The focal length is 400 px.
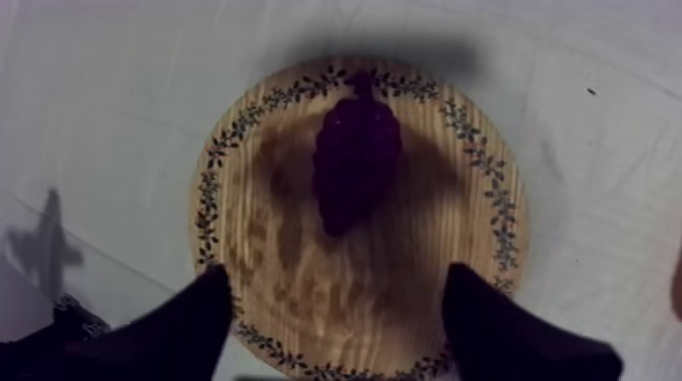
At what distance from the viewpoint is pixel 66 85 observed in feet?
1.28

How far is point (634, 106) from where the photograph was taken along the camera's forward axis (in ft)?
0.92

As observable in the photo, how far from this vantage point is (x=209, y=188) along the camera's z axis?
354 millimetres

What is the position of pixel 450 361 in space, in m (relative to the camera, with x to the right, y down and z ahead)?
(0.088, 0.152, 0.325)

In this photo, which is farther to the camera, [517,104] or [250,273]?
[250,273]

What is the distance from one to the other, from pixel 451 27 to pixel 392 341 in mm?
280

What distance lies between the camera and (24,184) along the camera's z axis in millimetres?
428

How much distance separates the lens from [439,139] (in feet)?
1.02

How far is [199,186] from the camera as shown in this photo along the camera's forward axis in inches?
13.99

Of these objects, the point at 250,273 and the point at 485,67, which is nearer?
the point at 485,67

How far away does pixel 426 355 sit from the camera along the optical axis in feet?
1.08

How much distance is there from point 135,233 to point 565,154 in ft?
1.43

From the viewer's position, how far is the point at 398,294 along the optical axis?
33.6 centimetres

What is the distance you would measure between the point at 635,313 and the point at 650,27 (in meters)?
0.27

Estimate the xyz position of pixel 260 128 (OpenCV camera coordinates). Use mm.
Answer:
(-81, -57, 340)

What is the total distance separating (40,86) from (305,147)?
0.41m

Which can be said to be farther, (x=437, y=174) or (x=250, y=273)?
(x=250, y=273)

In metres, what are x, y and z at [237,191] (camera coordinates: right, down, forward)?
(-0.104, -0.002, 0.351)

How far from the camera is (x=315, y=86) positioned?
325 millimetres

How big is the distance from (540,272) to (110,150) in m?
0.46

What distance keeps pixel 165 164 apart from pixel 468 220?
294mm
